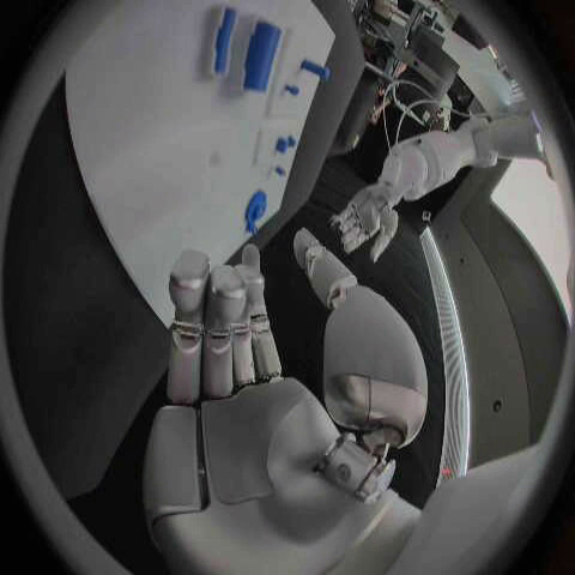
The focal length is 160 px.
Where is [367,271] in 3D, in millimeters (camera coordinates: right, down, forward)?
(690, -100, 1246)

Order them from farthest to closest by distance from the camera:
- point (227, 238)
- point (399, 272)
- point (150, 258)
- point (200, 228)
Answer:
point (399, 272)
point (227, 238)
point (200, 228)
point (150, 258)

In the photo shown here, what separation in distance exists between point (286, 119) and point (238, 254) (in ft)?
0.907

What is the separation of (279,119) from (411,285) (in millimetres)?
1738

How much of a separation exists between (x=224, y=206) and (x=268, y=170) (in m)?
0.127

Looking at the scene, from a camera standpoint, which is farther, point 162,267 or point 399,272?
point 399,272

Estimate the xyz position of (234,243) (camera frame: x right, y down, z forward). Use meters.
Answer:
(-0.114, -0.077, 0.351)

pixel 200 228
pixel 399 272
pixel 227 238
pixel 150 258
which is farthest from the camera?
pixel 399 272

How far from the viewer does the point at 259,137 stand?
0.706 feet

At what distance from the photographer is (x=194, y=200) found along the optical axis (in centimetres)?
17.9

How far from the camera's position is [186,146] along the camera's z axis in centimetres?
12.5

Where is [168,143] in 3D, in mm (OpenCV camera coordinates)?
(-109, -108, 105)

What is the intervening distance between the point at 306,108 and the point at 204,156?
26.7cm

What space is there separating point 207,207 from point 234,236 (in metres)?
0.125

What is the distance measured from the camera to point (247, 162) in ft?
0.759

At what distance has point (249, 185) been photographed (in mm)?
277

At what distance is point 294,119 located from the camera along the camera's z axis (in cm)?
26.4

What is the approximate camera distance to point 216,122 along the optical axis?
13.7cm

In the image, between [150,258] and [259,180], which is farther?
[259,180]

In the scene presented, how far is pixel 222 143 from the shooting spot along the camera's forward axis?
16.4 cm

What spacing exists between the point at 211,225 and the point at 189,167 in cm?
10.1

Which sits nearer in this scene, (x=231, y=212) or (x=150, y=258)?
(x=150, y=258)

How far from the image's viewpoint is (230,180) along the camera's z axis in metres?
0.222
